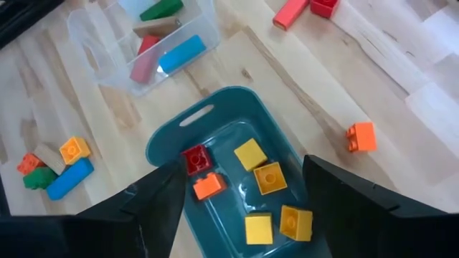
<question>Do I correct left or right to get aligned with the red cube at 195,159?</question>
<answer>For the red cube at 195,159, it's left.</answer>
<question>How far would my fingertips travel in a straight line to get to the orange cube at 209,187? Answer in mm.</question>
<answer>That's about 187 millimeters.</answer>
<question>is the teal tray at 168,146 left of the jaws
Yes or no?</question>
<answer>yes</answer>
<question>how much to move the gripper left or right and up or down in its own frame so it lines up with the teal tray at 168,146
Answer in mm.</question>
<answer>You'd move 85 millimeters to the left and 69 millimeters down.</answer>
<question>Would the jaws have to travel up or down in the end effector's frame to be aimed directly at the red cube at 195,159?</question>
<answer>In gripper coordinates, pointing straight at the red cube at 195,159 requires the gripper to move down.</answer>
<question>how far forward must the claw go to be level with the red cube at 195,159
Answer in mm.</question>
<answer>Approx. 181 millimeters.</answer>
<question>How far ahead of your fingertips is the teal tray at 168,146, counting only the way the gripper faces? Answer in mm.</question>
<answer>I'd say 169 millimeters.</answer>
